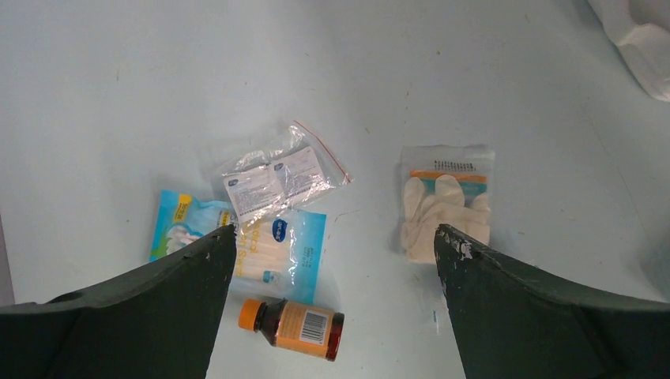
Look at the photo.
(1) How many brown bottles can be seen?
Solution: One
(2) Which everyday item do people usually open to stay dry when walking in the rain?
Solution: An umbrella
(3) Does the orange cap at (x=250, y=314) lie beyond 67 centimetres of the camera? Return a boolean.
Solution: false
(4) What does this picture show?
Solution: A pale surface seen from above, with a small brown bottle, a blue pack and clear plastic bags lying on it, and two dark gripper fingers at the bottom edge.
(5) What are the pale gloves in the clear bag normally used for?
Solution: Protecting the hands
